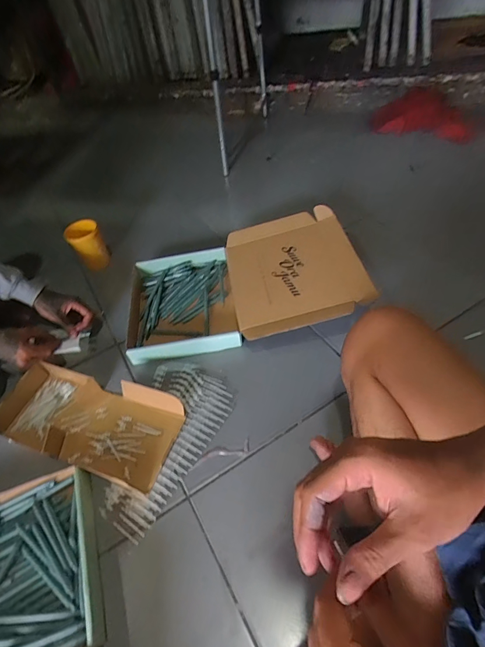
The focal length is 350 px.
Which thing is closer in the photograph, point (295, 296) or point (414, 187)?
point (295, 296)

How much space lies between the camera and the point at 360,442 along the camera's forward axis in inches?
10.13

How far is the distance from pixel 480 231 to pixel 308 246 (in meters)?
0.87

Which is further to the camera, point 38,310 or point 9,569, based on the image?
point 38,310

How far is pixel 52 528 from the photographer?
1.865 ft

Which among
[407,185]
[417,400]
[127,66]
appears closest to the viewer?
[417,400]

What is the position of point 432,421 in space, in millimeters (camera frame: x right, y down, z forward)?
(250, 128, 457)

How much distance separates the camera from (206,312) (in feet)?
2.83

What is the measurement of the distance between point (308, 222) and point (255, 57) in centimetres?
96.2

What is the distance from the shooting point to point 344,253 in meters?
0.83

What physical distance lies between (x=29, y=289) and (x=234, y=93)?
1185 mm

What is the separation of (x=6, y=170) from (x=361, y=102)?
1327mm

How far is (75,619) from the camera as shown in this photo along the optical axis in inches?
19.02

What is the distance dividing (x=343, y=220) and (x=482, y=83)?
2.236 feet

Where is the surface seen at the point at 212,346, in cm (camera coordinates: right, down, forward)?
(-6.7, 5.2, 78.2)

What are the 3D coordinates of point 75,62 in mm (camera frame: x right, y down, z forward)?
(-783, -1223, 1634)

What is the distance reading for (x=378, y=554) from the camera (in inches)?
8.58

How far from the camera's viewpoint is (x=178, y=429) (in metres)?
0.68

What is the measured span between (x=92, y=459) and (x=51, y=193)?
1.07m

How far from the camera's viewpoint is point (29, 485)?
601 millimetres

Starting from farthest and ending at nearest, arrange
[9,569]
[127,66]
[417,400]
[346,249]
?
[127,66]
[346,249]
[9,569]
[417,400]

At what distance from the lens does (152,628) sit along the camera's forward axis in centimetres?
49.8
